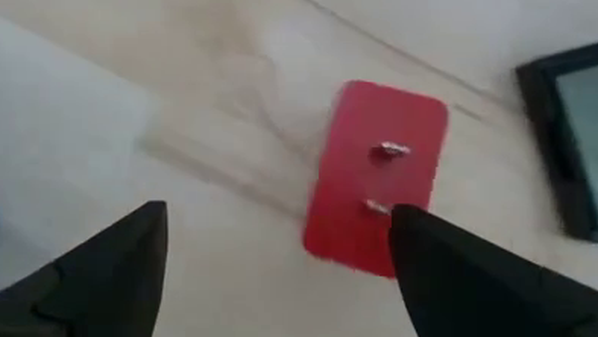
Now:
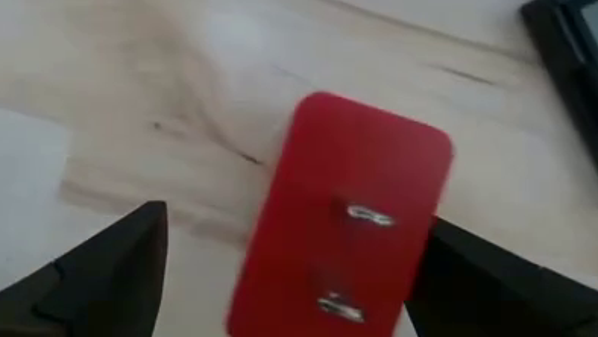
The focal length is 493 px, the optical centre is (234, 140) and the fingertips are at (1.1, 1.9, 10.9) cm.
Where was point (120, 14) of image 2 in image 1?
[211, 16]
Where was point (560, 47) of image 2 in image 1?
[538, 102]
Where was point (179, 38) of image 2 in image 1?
[252, 42]
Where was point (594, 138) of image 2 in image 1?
[554, 176]
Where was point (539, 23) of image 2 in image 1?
[528, 81]
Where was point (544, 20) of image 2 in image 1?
[531, 80]
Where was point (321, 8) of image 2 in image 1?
[364, 40]
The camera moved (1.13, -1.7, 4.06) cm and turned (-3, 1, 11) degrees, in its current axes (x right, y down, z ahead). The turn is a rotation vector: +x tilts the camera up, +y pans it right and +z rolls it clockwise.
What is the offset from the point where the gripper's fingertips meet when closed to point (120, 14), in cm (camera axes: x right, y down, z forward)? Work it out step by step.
In image 1: (211, 16)
Lens distortion: small
Corrected for the turn = (211, 16) rotated by (3, -1, -11) degrees = (176, -4)
Disparity in x = 176 − 120 = 56 px
Pixels from centre = 176 − 234 = -58 px
Depth = (focal length × move right − pixels from centre × move ahead) ÷ disparity = (493 × 1.13 − (-58) × 4.06) ÷ 56 = (557.09 − (-235.48)) ÷ 56 = 792.57 ÷ 56 = 14.2 cm
Right of the camera = (x − centre x) × depth ÷ focal length = (120 − 234) × 14.2 ÷ 493 = -3.3 cm
Down from the camera = (y − centre y) × depth ÷ focal length = (14 − 140) × 14.2 ÷ 493 = -3.6 cm
Offset = (right, down, depth) − fingertips = (-3.3, -3.6, 14.2) − (1.1, 1.9, 10.9) = (-4.4, -5.5, 3.3) cm
Between the fingers? no
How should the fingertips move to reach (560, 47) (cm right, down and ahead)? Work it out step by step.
In image 1: (538, 102)
Lens distortion: small
Corrected for the turn = (538, 102) rotated by (3, -1, -11) degrees = (514, 20)
Disparity in x = 514 − 560 = -46 px
Pixels from centre = 514 − 234 = 280 px
Depth = (focal length × move right − pixels from centre × move ahead) ÷ disparity = (493 × 1.13 − 280 × 4.06) ÷ (-46) = (557.09 − 1136.8) ÷ (-46) = -579.71 ÷ (-46) = 12.6 cm
Right of the camera = (x − centre x) × depth ÷ focal length = (560 − 234) × 12.6 ÷ 493 = 8.3 cm
Down from the camera = (y − centre y) × depth ÷ focal length = (47 − 140) × 12.6 ÷ 493 = -2.4 cm
Offset = (right, down, depth) − fingertips = (8.3, -2.4, 12.6) − (1.1, 1.9, 10.9) = (7.2, -4.3, 1.7) cm
Between the fingers? no
